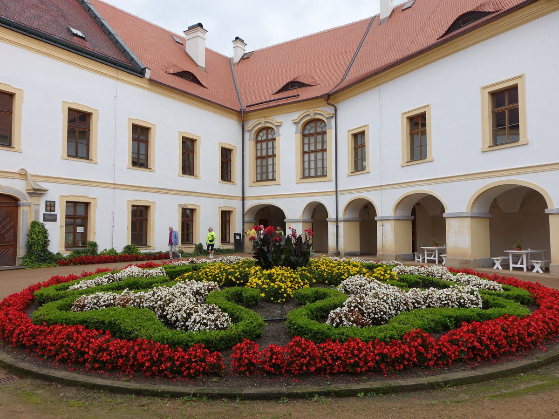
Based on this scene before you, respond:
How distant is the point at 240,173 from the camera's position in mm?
24625

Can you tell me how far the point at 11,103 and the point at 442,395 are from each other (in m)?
16.9

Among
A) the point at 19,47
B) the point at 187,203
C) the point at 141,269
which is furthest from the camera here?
the point at 187,203

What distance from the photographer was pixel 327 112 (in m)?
21.8

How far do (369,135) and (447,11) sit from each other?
6300 mm

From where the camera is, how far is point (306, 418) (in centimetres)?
374

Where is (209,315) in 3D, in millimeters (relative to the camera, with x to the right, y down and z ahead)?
(-1022, 1545, 6004)

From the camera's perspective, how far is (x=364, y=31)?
23703mm

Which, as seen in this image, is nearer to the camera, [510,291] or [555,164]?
[510,291]

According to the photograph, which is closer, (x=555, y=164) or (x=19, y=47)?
(x=555, y=164)

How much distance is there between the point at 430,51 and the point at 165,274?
1334 cm

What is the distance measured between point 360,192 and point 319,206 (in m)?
5.66

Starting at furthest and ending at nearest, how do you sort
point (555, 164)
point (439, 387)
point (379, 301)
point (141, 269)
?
point (555, 164) → point (141, 269) → point (379, 301) → point (439, 387)

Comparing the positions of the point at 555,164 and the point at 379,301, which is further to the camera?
the point at 555,164

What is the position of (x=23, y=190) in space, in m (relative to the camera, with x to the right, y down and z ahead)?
(-9.41, -0.71, 15.16)

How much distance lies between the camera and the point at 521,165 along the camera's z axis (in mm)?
13586

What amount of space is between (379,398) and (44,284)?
27.1 feet

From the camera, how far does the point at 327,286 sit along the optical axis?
30.2ft

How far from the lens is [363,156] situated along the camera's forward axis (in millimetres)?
20219

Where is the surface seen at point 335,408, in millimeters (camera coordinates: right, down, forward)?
(536, 1899, 3936)

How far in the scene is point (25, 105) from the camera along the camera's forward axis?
15.3 m

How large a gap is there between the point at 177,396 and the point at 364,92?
59.1 feet

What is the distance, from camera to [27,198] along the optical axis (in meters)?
15.2
